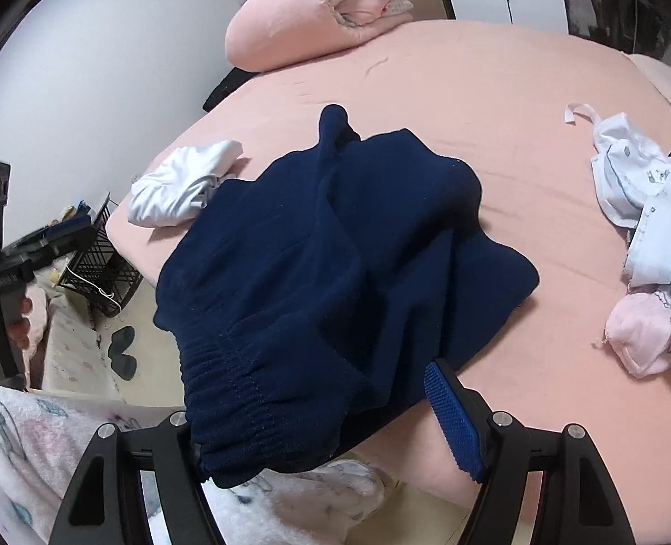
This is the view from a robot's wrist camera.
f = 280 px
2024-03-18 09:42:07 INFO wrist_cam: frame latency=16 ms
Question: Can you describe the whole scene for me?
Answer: A gripper with dark jaws is holding a dark blue piece of clothing over a bed with a pink sheet. Other light-coloured clothes and cloths lie on the bed, and a rolled-up pink quilt is at the far end. On the left, part of another dark gripper or tool can be seen near a white wall, with a pair of dark slippers on the floor.

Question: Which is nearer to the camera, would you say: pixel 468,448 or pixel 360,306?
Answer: pixel 468,448

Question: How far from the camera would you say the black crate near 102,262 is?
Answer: approximately 1320 mm

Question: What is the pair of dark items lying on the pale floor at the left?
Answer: They look like a pair of slippers.

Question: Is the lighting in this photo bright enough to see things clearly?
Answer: Yes, it's fairly bright.

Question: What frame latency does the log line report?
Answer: The log line reports a frame latency of 16 ms.

